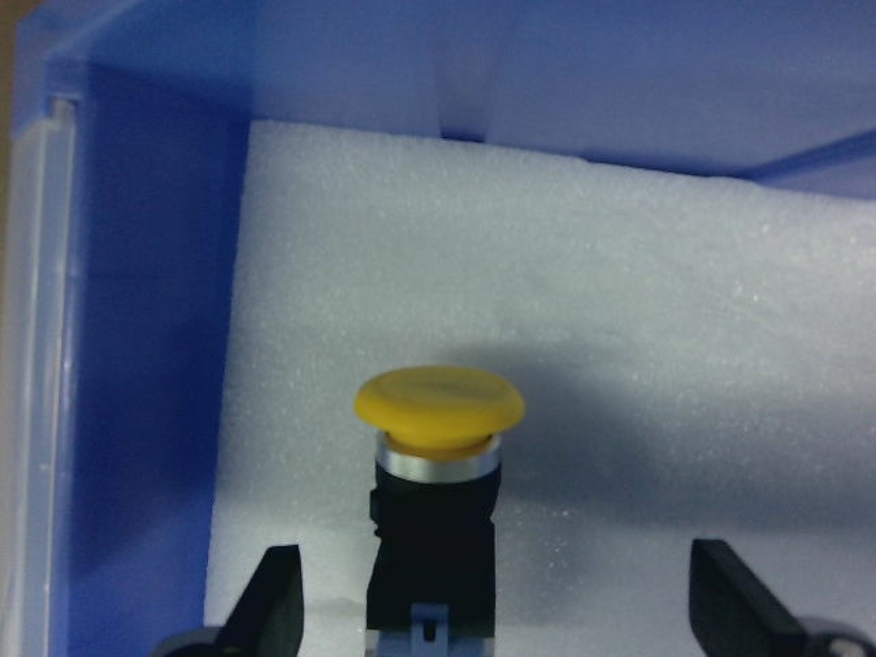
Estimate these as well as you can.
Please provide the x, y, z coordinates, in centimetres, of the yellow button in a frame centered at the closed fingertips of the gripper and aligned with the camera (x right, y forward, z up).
(-1.4, -2.4, 4.1)
